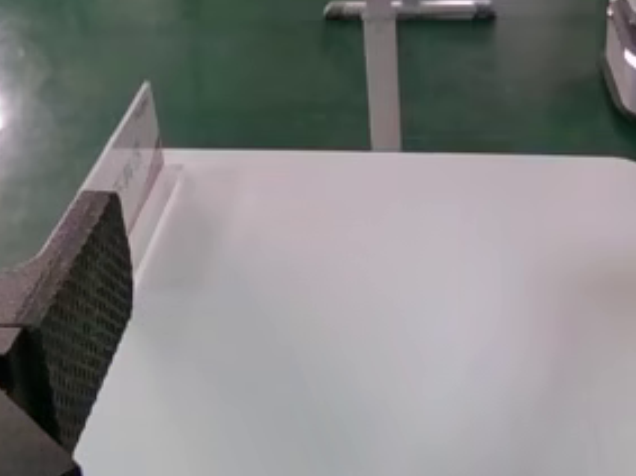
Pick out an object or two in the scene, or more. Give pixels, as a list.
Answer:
- bare tabletop [394,367]

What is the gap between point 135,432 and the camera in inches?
27.66

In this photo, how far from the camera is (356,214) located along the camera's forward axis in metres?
0.894

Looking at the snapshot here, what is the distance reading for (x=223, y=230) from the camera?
88.4 centimetres

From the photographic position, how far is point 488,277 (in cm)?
81.9

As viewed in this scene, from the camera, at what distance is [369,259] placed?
0.842 meters

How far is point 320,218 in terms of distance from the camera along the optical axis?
0.892 m

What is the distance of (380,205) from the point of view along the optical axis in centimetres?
90.6
